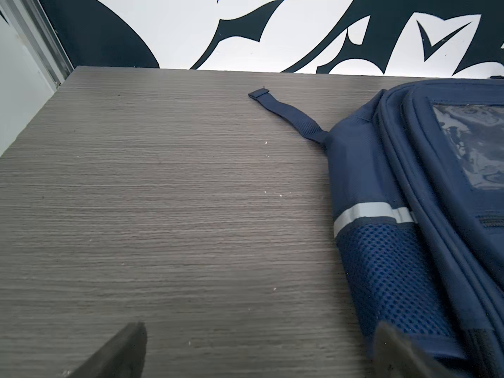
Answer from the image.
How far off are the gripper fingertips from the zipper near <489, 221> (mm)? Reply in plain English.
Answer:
From the end effector fingertips to the zipper near <489, 221> it is 156 mm.
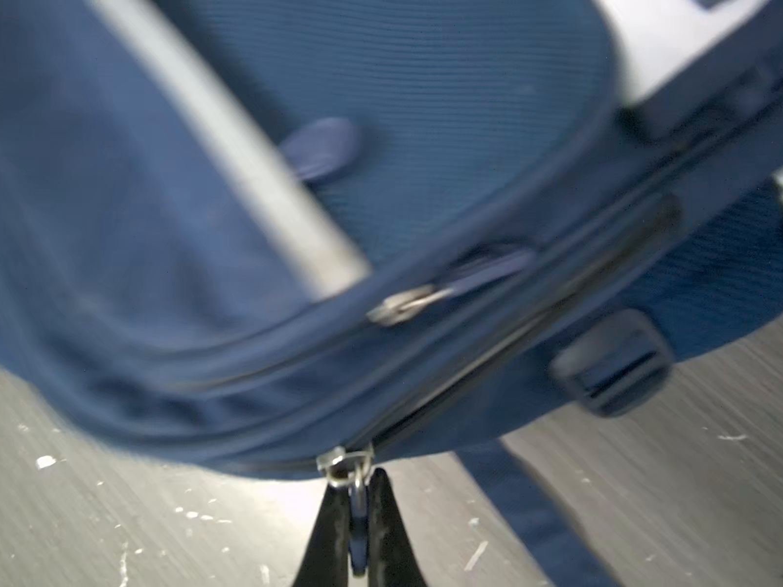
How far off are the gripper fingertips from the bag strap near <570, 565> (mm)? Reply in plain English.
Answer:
From the end effector fingertips to the bag strap near <570, 565> it is 145 mm.
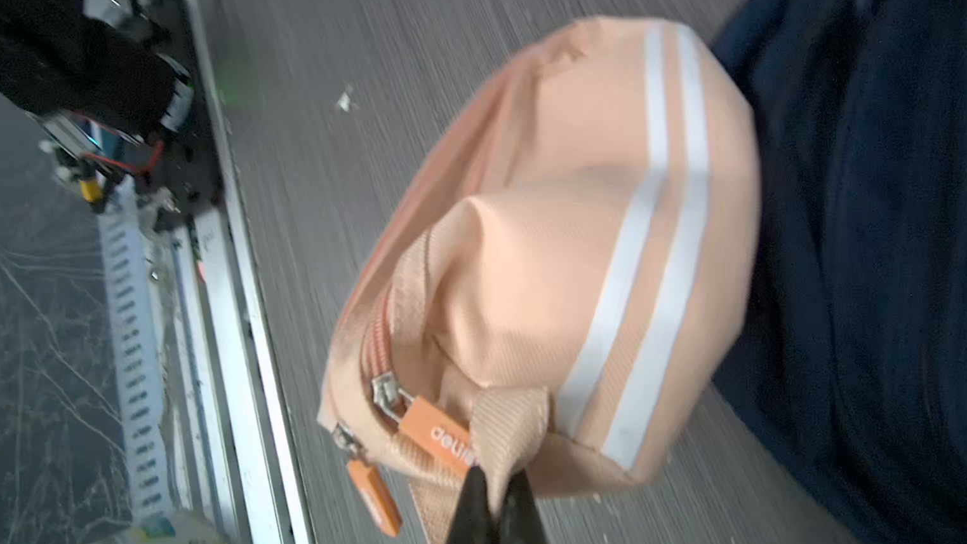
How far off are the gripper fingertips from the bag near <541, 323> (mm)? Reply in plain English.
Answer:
From the end effector fingertips to the bag near <541, 323> it is 38 mm.
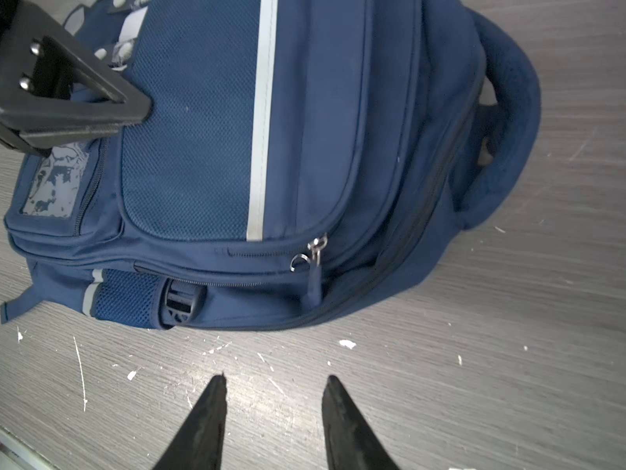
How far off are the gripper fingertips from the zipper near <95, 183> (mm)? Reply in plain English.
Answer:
From the end effector fingertips to the zipper near <95, 183> it is 191 mm.
